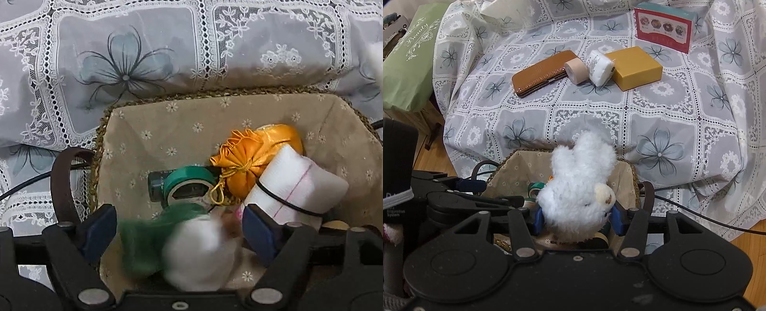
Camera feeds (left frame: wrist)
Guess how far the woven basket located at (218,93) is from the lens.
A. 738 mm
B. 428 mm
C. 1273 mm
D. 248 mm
D
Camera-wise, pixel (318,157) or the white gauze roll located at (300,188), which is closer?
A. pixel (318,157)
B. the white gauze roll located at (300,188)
B
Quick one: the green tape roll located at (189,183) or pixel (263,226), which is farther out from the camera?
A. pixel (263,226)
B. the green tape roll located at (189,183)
B
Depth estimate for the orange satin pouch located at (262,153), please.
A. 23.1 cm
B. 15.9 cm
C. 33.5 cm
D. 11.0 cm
A
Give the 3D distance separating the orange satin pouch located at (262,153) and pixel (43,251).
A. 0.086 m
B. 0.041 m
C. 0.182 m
C
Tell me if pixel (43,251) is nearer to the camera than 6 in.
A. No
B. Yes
B
